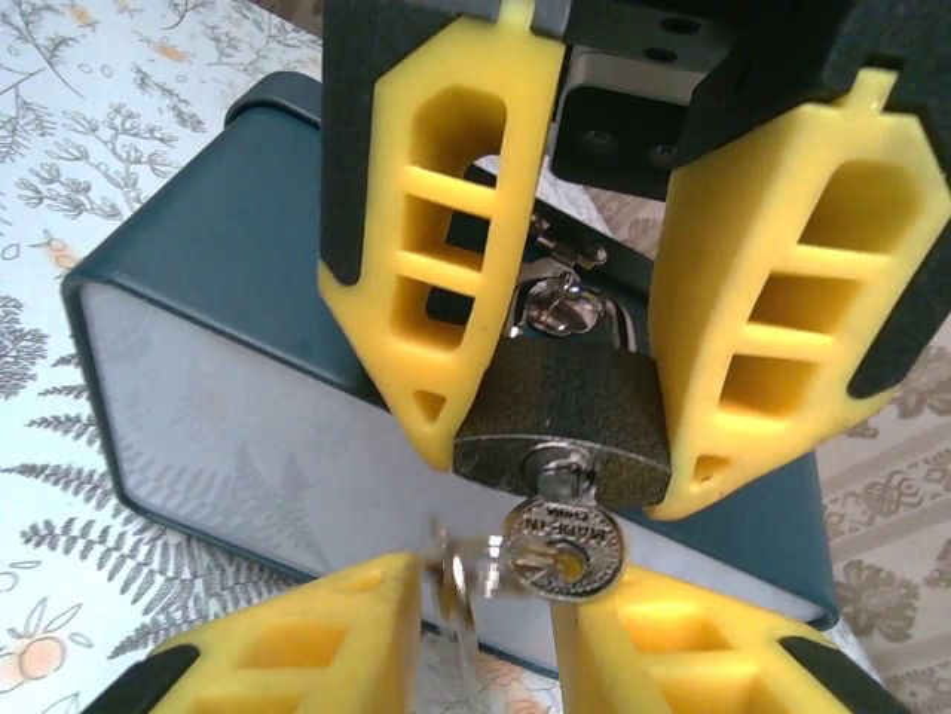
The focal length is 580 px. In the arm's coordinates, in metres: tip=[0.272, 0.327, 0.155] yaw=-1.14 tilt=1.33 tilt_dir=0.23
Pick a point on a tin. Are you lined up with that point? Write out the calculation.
Tin: at (225, 341)
Spot straight below the gripper: (487, 577)
Error right in the image ≈ -0.048 m
Error up in the image ≈ 0.041 m
Image right, in the arm's axes = (cos(yaw), sin(yaw)) = (cos(-1.14), sin(-1.14)) = (0.418, -0.909)
Image up, in the arm's axes = (-sin(yaw), cos(yaw)) = (0.909, 0.418)
Move = error right * image right + error up * image up = -0.048 * (0.418, -0.909) + 0.041 * (0.909, 0.418) = (0.017, 0.061) m
Target = tip + move = (0.272, 0.327) + (0.017, 0.061) = (0.289, 0.388) m
Distance to move = sqrt(0.017^2 + 0.061^2) = 0.063 m
Lined up (within 0.02 m)? 0.063 >= 0.02, so no
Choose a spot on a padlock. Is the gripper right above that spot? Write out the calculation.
Padlock: at (574, 405)
Spot straight below the gripper: (487, 577)
Error right in the image ≈ -0.006 m (measured parallel to the ground, though from here the point appears right of the landing spot)
Error up in the image ≈ 0.014 m
Image right, in the arm's axes = (cos(yaw), sin(yaw)) = (cos(-1.14), sin(-1.14)) = (0.418, -0.909)
Image up, in the arm's axes = (-sin(yaw), cos(yaw)) = (0.909, 0.418)
Move = error right * image right + error up * image up = -0.006 * (0.418, -0.909) + 0.014 * (0.909, 0.418) = (0.010, 0.011) m
Target = tip + move = (0.272, 0.327) + (0.010, 0.011) = (0.282, 0.338) m
Distance to move = sqrt(0.010^2 + 0.011^2) = 0.015 m
Lined up (within 0.02 m)? 0.015 < 0.02, so yes
